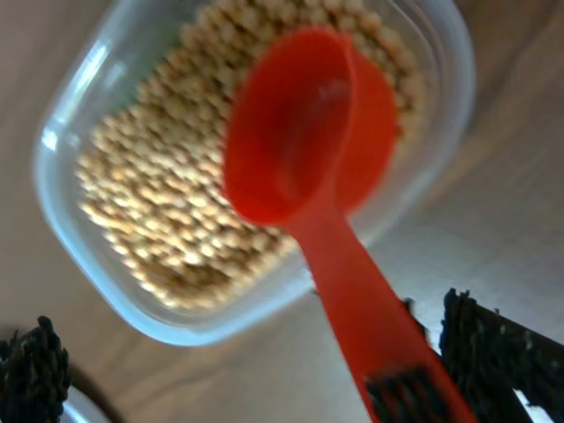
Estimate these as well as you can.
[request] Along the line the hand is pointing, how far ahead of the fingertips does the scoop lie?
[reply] Approx. 75mm
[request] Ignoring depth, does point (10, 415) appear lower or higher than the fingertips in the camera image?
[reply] Lower
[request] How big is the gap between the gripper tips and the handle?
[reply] Approx. 34mm
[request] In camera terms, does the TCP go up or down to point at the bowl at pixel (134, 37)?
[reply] Up
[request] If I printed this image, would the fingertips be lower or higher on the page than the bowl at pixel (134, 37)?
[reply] Lower
